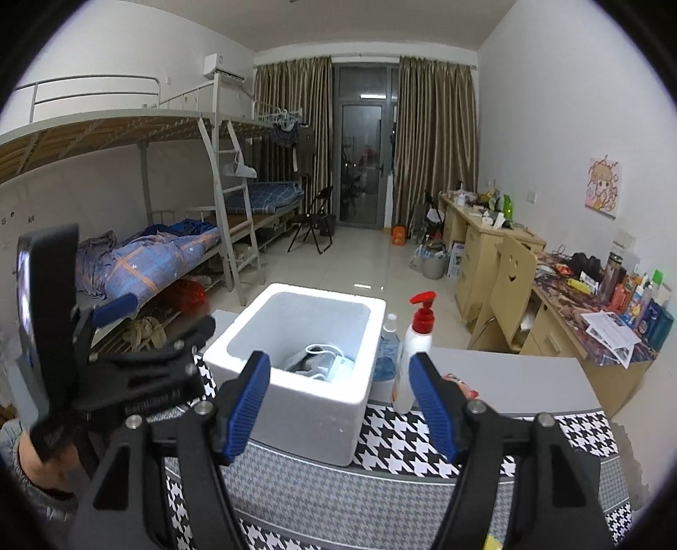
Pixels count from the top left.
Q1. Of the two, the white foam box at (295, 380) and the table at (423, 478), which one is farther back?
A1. table

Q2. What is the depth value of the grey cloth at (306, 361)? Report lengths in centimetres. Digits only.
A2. 37.5

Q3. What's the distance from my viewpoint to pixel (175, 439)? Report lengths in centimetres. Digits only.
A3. 6.3

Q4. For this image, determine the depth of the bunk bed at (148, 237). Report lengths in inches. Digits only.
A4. 47.9

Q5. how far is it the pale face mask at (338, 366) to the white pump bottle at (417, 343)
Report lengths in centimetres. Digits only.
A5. 13.4

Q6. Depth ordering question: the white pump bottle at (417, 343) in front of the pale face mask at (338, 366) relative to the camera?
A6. yes

